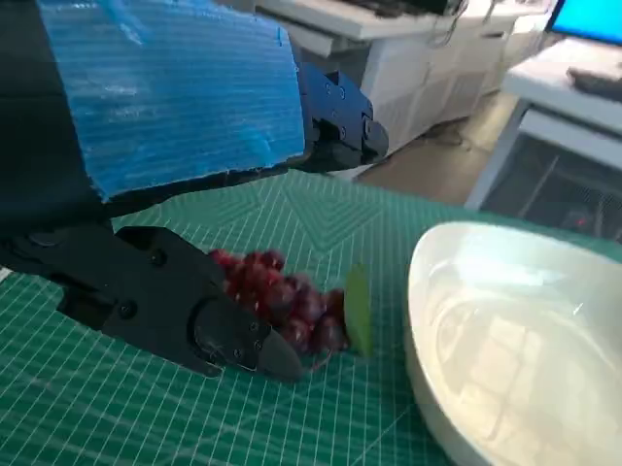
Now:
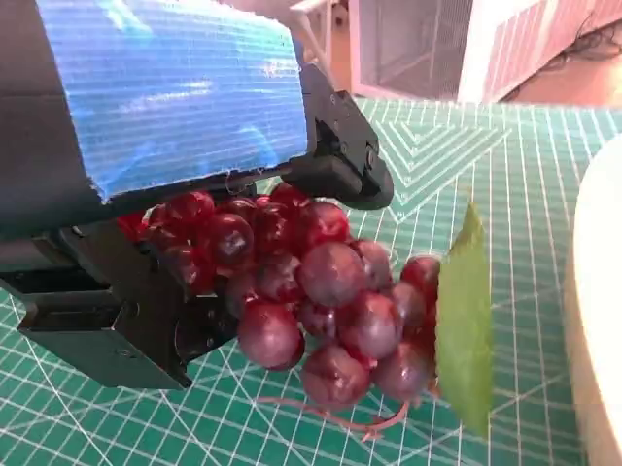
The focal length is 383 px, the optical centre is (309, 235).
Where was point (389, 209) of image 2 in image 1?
[313, 249]
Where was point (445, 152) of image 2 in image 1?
[346, 217]
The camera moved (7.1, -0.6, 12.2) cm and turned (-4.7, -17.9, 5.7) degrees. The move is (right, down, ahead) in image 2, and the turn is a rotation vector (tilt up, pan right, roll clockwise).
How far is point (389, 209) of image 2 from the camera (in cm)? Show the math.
Match in image 1: (313, 249)
Lens distortion: small
With the camera's turn undone = (313, 249) rotated by (4.7, 17.9, -5.7) degrees = (437, 211)
Disparity in x = 437 - 389 = 48 px
Pixels from centre = 437 - 309 = 128 px
Depth = (focal length * move right - pixels from centre * move ahead) / disparity = (383 * 7.1 - 128 * 12.2) / 48 = (2719.3 - 1561.6) / 48 = 1157.7 / 48 = 24.1 cm
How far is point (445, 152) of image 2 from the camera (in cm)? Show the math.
Match in image 1: (346, 217)
Lens distortion: small
With the camera's turn undone = (346, 217) rotated by (4.7, 17.9, -5.7) degrees = (472, 172)
Disparity in x = 472 - 445 = 27 px
Pixels from centre = 472 - 309 = 163 px
Depth = (focal length * move right - pixels from centre * move ahead) / disparity = (383 * 7.1 - 163 * 12.2) / 27 = (2719.3 - 1988.6) / 27 = 730.7 / 27 = 27.1 cm
